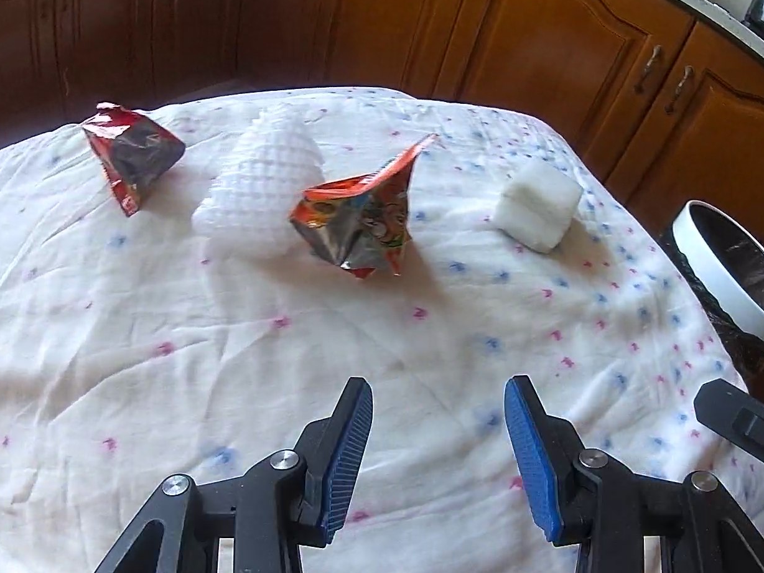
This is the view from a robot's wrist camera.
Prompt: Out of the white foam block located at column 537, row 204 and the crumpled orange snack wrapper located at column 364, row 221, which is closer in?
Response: The crumpled orange snack wrapper

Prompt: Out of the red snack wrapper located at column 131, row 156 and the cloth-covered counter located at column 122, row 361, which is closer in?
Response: The cloth-covered counter

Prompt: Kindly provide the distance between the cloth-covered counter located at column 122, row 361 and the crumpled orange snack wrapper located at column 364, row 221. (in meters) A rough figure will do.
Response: Approx. 0.15 m

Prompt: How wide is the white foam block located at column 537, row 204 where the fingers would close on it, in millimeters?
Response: Approx. 56 mm

